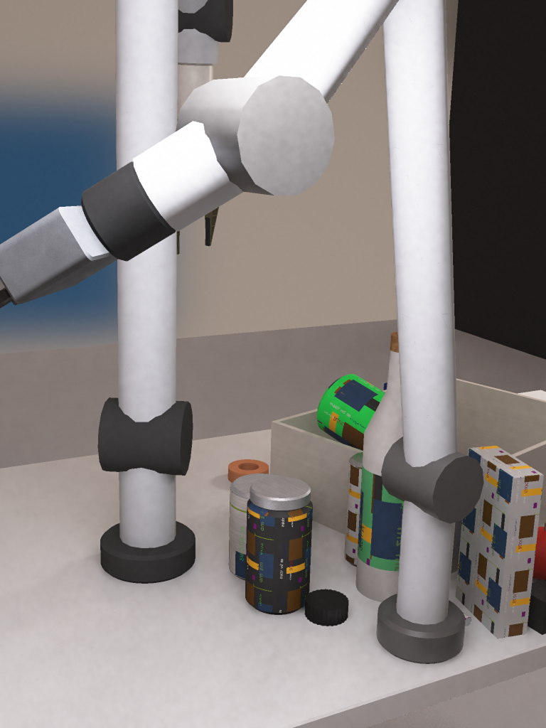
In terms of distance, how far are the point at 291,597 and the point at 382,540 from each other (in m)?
0.118

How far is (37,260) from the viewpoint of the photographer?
0.512m

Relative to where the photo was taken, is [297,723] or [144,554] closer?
[297,723]

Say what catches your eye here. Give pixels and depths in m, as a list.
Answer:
- box (500, 543): 0.915 m

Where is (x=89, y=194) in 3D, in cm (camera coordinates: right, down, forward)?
(-11.2, -10.3, 54.1)

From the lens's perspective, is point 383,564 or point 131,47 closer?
point 131,47

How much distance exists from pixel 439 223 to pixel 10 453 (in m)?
3.270

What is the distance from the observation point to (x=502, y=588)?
91.7cm

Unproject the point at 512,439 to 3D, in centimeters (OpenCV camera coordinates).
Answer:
(38.3, 12.0, 141.6)

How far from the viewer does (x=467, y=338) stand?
618.7 centimetres

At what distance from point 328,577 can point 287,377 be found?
4.011 metres

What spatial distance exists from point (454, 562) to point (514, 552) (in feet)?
0.554

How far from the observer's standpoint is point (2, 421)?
416.5cm

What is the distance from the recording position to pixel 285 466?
123.0 cm

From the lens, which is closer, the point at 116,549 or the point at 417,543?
the point at 417,543

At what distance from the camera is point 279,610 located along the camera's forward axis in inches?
37.77

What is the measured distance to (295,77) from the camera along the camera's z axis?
0.506 meters

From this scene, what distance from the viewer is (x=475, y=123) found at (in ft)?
19.931
